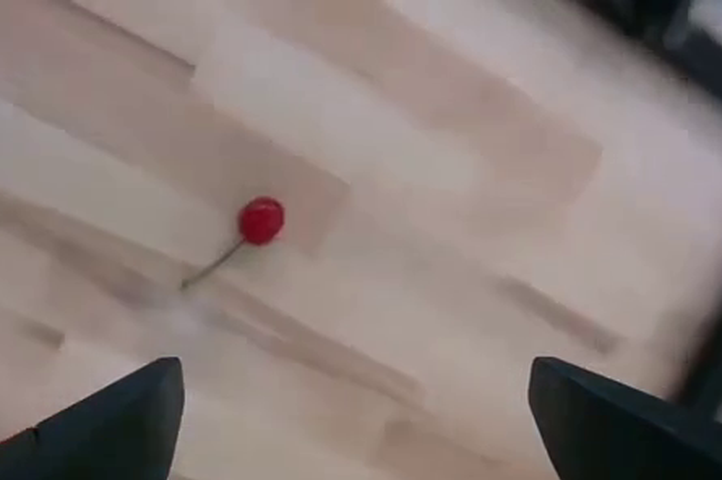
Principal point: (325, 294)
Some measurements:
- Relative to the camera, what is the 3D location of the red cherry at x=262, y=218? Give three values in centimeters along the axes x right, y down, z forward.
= (-2.9, -3.4, 25.3)
